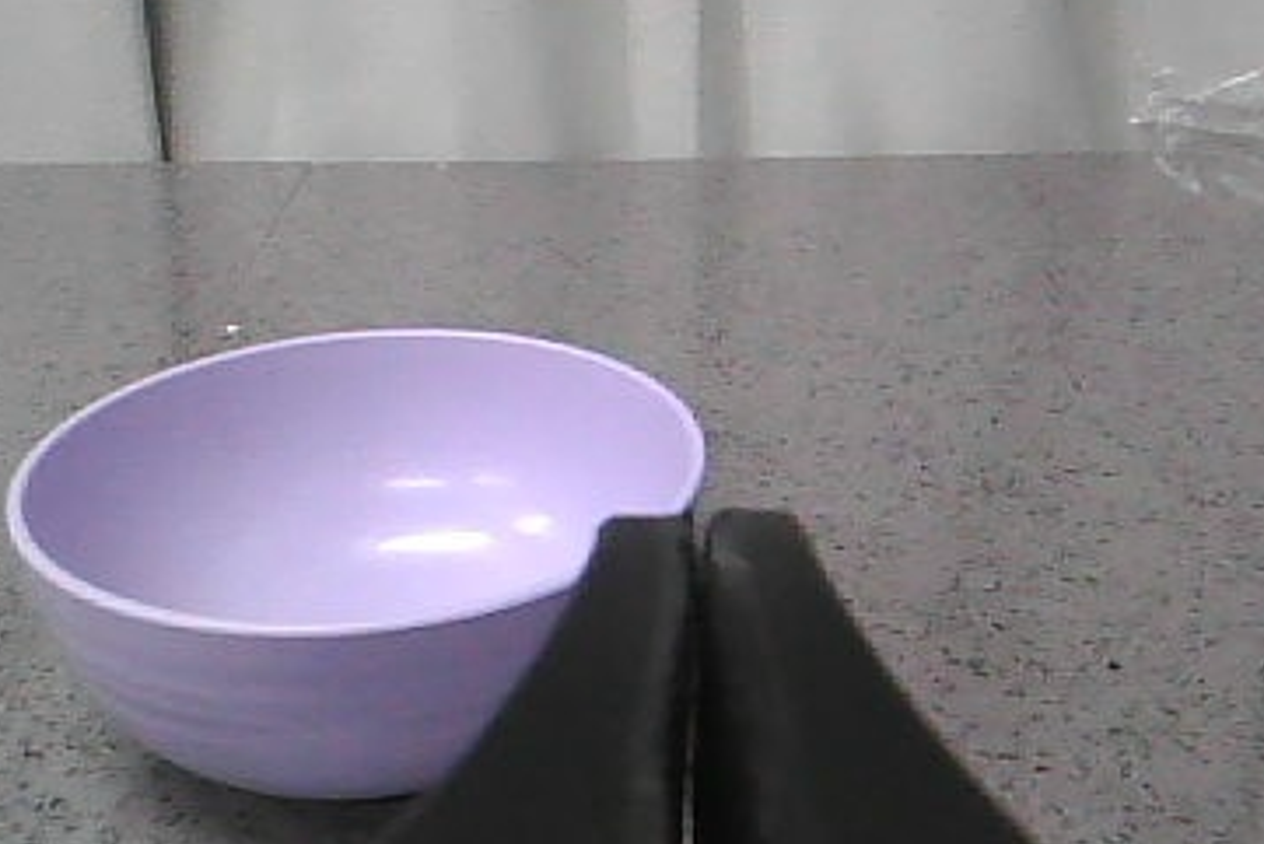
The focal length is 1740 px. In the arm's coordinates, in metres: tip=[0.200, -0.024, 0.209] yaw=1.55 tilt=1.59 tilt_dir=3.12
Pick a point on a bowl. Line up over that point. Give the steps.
Bowl: pixel (302, 551)
Spot straight below the gripper: below the image
Offset right in the image ≈ -0.080 m
Offset up in the image ≈ 0.234 m
Image right, in the arm's axes = (cos(yaw), sin(yaw)) = (cos(1.55), sin(1.55)) = (0.021, 1.000)
Image up, in the arm's axes = (-sin(yaw), cos(yaw)) = (-1.000, 0.021)
Move = offset right × image right + offset up × image up = -0.080 × (0.021, 1.000) + 0.234 × (-1.000, 0.021) = (-0.236, -0.075) m
Target = tip + move = (0.200, -0.024) + (-0.236, -0.075) = (-0.036, -0.099) m
Distance to move = √((-0.236)² + (-0.075)²) = 0.248 m
Lined up before moving (within 0.02 m)? 0.248 ≥ 0.02, so no
